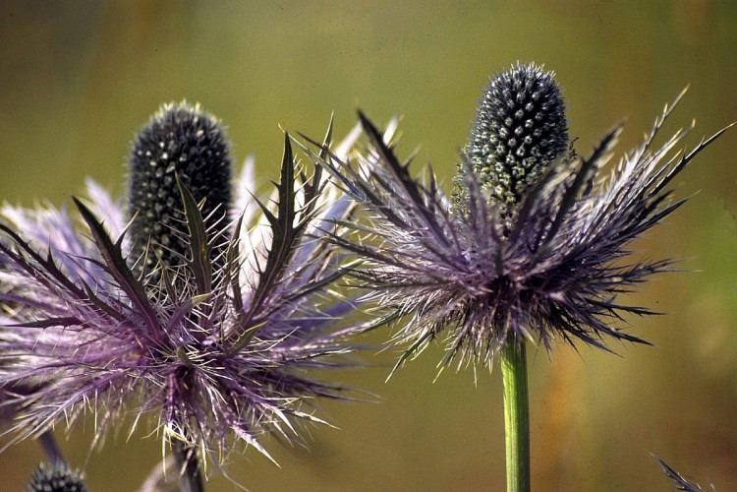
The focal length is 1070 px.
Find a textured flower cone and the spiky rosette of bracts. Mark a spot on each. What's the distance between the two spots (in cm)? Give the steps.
Textured flower cone: at (160, 175), depth ≈ 27.1 cm
Spiky rosette of bracts: at (514, 256), depth ≈ 22.1 cm
Offset across the image ≈ 8.5 cm
Depth offset = 27.1 - 22.1 = 5.0 cm
Distance = √(offset across the image² + depth offset²) = √(8.5² + 5.0²) = 9.9 cm
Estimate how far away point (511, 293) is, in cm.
22.5
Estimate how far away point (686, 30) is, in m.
0.354
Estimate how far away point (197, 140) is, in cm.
27.4
